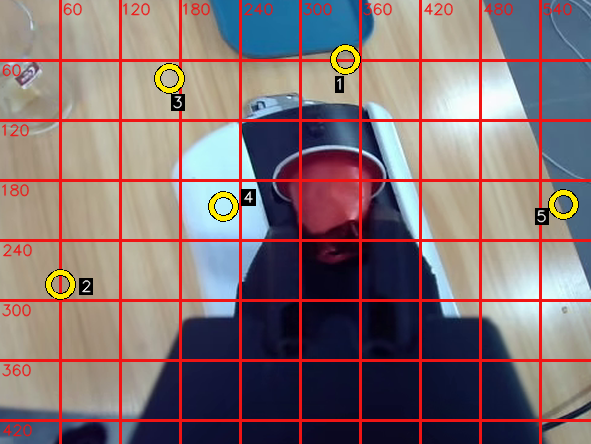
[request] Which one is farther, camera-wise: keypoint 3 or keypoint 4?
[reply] Keypoint 3 is further away.
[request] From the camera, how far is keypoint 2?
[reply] It's roughly 11.9 in from the lens.
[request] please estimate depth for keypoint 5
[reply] It's about 54.1 in away.
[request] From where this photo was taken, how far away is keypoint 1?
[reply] Close to 15.7 in.
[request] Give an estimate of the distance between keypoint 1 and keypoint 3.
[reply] Around 7.2 in, point to point.
